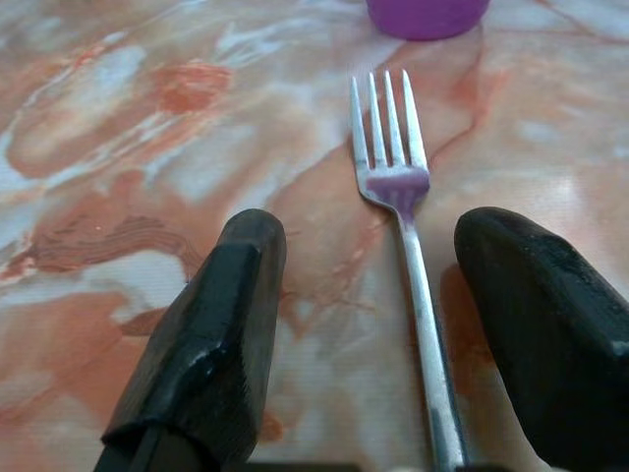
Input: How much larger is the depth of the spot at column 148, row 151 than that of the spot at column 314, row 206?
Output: 1.2in
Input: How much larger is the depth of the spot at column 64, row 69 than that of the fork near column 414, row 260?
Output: 4.1in
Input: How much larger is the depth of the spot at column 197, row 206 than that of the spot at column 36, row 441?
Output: 1.6in
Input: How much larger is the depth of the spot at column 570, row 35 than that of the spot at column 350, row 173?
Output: 1.4in
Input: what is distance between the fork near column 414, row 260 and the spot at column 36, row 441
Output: 4.2in
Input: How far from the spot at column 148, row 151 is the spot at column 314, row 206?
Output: 3.1in
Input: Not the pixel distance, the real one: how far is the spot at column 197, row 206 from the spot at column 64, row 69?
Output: 5.8in
